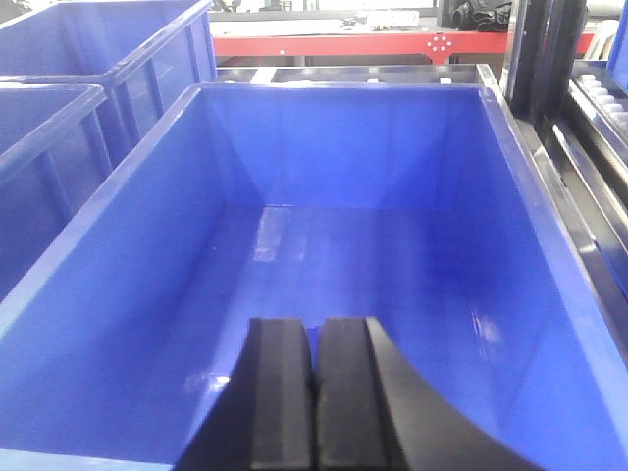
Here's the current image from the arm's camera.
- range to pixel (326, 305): 0.50 m
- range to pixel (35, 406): 0.30 m
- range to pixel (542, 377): 0.31 m
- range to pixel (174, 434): 0.39 m
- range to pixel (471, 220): 0.52 m
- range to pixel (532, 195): 0.37 m
